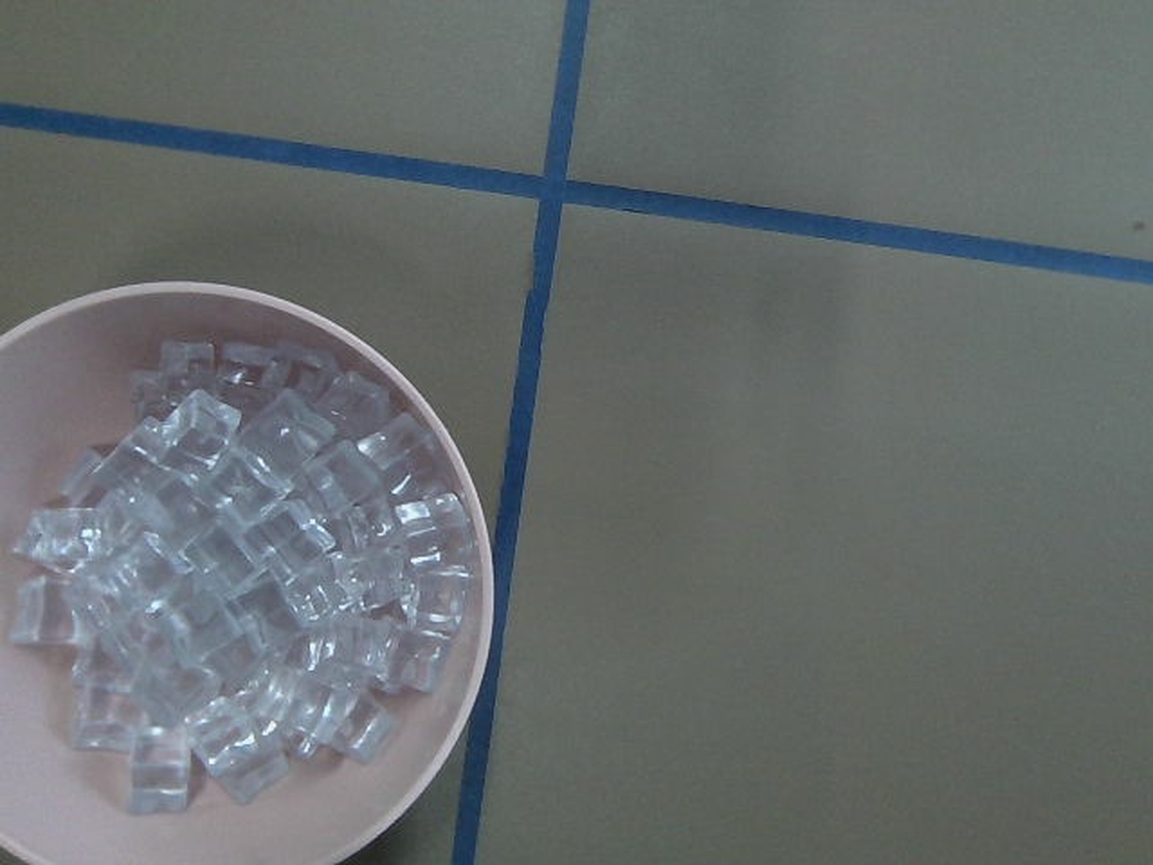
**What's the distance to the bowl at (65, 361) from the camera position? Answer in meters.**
~0.290 m

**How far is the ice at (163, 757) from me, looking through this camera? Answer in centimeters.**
~31.1 cm

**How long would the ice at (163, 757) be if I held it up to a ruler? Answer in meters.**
~0.030 m

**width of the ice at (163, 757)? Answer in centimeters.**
~2.1 cm

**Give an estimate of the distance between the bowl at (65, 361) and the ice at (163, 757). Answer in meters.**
~0.150 m

